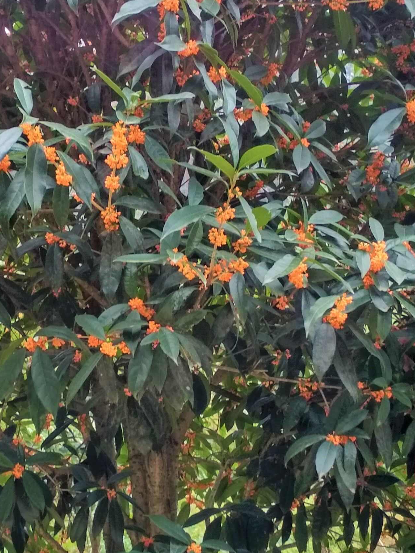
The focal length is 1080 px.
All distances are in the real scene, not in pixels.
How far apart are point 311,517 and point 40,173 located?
0.88 metres

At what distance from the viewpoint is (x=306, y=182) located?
1703 millimetres

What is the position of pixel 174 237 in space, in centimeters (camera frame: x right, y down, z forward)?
(-4, -5, 142)

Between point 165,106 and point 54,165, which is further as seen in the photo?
point 165,106

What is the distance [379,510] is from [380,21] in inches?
34.7

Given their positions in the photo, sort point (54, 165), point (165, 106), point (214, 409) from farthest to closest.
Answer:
point (214, 409) → point (165, 106) → point (54, 165)

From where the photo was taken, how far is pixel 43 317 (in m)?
1.74

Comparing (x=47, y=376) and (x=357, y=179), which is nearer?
(x=47, y=376)

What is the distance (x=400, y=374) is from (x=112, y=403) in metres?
0.44

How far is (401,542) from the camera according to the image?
7.44 ft

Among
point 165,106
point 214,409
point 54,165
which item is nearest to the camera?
point 54,165

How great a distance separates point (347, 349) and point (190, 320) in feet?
0.73

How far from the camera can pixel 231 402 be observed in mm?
2145

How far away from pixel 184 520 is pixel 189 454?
0.53 m

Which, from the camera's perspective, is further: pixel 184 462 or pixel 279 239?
pixel 184 462

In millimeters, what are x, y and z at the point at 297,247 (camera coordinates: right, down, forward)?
(119, -38, 1458)

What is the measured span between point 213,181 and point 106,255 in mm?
307

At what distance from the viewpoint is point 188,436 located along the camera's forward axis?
2.32 metres

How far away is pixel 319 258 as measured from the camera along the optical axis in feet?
4.80

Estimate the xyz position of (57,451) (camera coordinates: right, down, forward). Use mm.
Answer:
(-242, 284, 1731)

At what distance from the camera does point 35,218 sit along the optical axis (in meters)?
1.69

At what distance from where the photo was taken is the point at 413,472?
73.0 inches

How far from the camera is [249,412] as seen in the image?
1.96 meters
